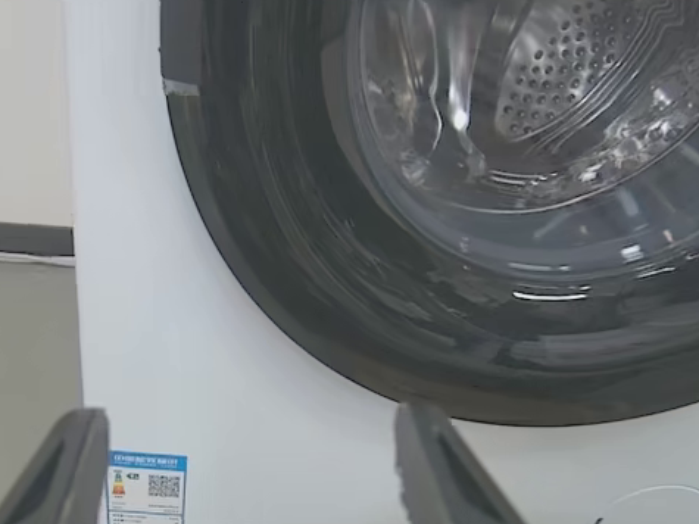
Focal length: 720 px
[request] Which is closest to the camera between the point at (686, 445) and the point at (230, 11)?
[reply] the point at (230, 11)
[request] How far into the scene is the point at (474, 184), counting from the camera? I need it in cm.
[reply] 47.4cm
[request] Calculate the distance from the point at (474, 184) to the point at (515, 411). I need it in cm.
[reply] 15.9cm
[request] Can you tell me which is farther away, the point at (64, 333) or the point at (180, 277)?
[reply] the point at (64, 333)
